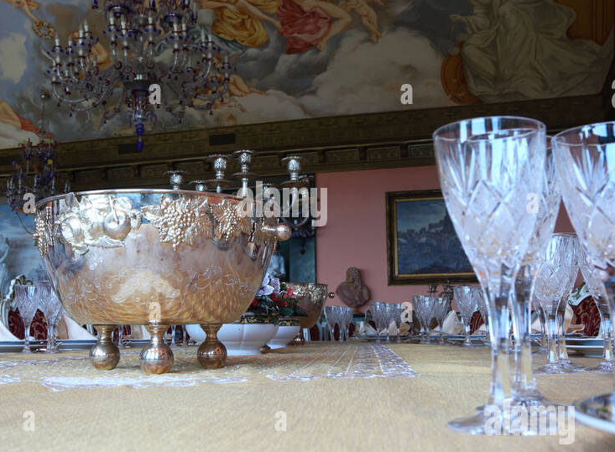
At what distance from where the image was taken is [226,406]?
2.01 feet

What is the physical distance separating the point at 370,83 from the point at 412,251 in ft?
7.21

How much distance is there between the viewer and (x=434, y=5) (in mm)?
7434

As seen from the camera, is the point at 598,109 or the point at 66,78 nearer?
the point at 66,78

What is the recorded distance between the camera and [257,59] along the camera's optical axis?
320 inches

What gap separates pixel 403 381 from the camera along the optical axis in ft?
2.86

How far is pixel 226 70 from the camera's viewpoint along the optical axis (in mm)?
5464

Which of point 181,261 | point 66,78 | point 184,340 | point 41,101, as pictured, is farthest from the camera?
point 41,101

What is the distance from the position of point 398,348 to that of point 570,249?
1.13 meters

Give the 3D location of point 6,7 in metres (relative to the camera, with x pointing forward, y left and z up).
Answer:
(8.01, 3.87, 2.80)

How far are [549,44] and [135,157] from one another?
555cm

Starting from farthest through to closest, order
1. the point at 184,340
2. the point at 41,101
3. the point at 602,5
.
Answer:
the point at 41,101, the point at 602,5, the point at 184,340

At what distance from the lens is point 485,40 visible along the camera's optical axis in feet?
24.8

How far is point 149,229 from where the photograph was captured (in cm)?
97

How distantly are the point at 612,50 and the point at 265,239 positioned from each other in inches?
285

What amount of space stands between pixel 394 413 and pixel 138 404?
0.87 feet

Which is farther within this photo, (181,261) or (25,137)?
(25,137)

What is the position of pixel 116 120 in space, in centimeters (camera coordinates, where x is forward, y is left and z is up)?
(898, 275, 151)

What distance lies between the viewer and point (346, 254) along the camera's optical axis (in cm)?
819

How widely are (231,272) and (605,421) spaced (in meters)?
0.79

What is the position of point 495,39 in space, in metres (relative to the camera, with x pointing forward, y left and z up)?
(7.52, -2.18, 2.17)

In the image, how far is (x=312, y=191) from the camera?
8.19m

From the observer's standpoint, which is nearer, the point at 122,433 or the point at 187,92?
the point at 122,433
